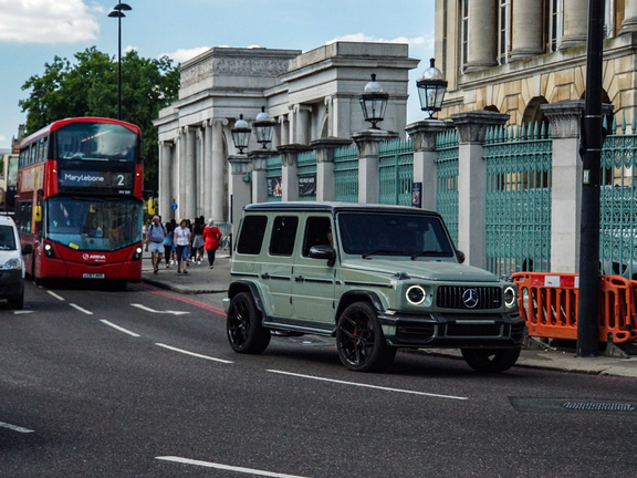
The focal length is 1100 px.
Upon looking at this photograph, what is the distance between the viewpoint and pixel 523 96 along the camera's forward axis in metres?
30.1

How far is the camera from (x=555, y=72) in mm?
28356

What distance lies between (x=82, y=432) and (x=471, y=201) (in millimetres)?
10764

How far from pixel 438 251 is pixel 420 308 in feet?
5.46

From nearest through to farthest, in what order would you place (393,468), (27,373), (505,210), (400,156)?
(393,468) < (27,373) < (505,210) < (400,156)

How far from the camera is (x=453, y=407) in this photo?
9.71 metres

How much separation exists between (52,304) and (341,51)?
33.0 meters

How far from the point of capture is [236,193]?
34.9m

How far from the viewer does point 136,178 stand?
27.9 metres

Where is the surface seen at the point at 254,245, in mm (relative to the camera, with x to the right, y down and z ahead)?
(-824, 79, 14322)

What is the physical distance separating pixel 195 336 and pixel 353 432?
28.0 ft

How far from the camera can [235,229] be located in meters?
34.0

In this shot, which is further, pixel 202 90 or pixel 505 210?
pixel 202 90

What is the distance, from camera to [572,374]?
12.6 m

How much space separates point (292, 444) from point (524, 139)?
9.83 meters

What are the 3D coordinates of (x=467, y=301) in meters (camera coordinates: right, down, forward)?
(1.59, 0.67, 11.82)

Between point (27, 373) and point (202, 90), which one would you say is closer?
point (27, 373)

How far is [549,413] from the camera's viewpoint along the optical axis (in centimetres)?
952

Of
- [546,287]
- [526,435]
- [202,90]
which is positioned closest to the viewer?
[526,435]

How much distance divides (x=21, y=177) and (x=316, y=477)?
27.8 meters

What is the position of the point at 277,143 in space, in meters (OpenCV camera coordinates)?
(-2.37, -5.46, 63.06)

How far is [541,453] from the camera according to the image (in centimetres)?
767

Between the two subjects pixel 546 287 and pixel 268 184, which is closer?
pixel 546 287
